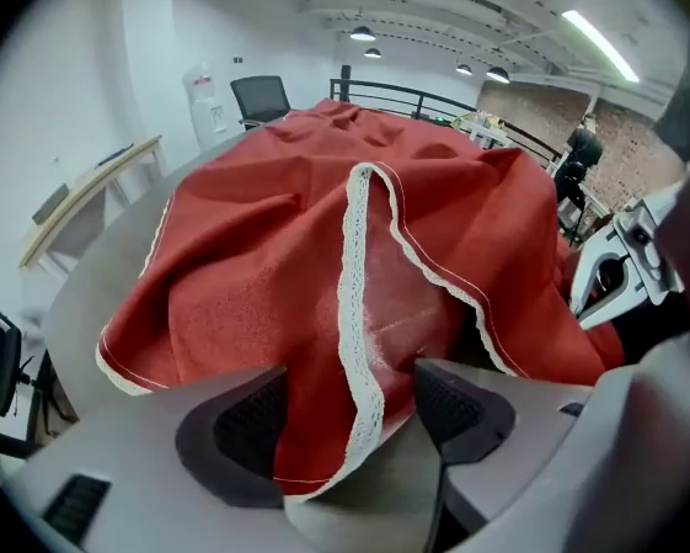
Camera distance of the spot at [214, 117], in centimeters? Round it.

Around 149 cm

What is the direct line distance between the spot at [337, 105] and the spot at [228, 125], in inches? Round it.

Around 90 in

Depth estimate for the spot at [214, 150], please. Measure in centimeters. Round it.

Around 37 cm

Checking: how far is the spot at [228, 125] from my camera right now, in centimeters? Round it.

Around 172 cm

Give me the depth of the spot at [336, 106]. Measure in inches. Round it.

Around 21 in

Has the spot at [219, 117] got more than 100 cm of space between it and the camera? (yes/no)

Yes

